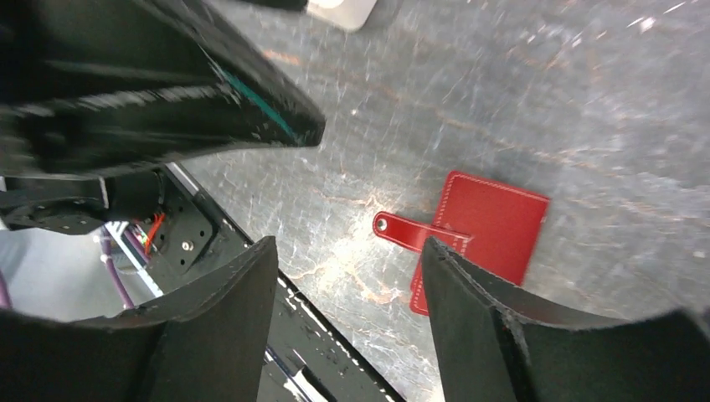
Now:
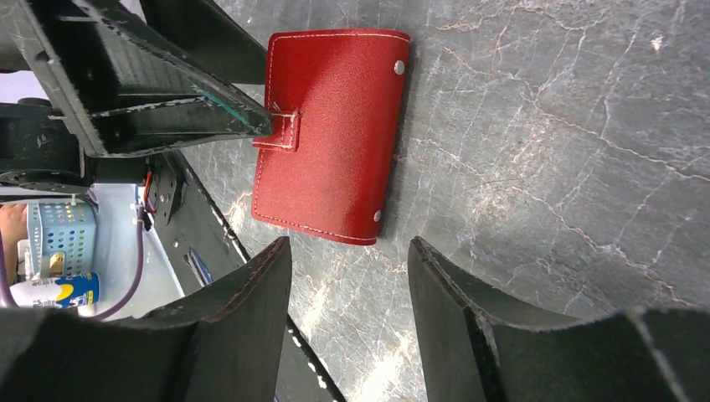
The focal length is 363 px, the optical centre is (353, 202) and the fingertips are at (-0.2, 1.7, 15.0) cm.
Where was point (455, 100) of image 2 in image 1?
[574, 247]
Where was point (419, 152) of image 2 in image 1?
[541, 272]
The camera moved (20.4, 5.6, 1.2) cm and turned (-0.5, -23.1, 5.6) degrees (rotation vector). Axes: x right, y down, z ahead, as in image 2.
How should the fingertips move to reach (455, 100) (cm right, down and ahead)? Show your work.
Same point in image 1: (574, 247)
Lens distortion: small
With the camera's turn undone = (574, 247) rotated by (0.5, 23.1, -5.6) degrees = (866, 223)
Parallax in x = 866 − 455 = 411 px
Pixels from centre = 866 − 353 = 513 px
Depth = (focal length × move right − pixels from centre × move ahead) / parallax = (363 × 20.4 − 513 × 1.2) / 411 = (7405.2 − 615.6) / 411 = 6789.6 / 411 = 16.5 cm
Right of the camera = (x − centre x) × depth / focal length = (455 − 353) × 16.5 / 363 = 4.6 cm
Down from the camera = (y − centre y) × depth / focal length = (100 − 202) × 16.5 / 363 = -4.6 cm
Offset = (right, down, depth) − fingertips = (4.6, -4.6, 16.5) − (-0.2, 1.7, 15.0) = (4.8, -6.3, 1.5) cm
Between the fingers? no
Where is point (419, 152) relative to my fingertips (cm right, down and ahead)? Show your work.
Same point in image 1: (541, 272)
Lens distortion: small
With the camera's turn undone = (541, 272) rotated by (0.5, 23.1, -5.6) degrees = (802, 261)
Parallax in x = 802 − 419 = 383 px
Pixels from centre = 802 − 353 = 449 px
Depth = (focal length × move right − pixels from centre × move ahead) / parallax = (363 × 20.4 − 449 × 1.2) / 383 = (7405.2 − 538.8) / 383 = 6866.4 / 383 = 17.9 cm
Right of the camera = (x − centre x) × depth / focal length = (419 − 353) × 17.9 / 363 = 3.3 cm
Down from the camera = (y − centre y) × depth / focal length = (152 − 202) × 17.9 / 363 = -2.5 cm
Offset = (right, down, depth) − fingertips = (3.3, -2.5, 17.9) − (-0.2, 1.7, 15.0) = (3.5, -4.2, 2.9) cm
Between the fingers? no
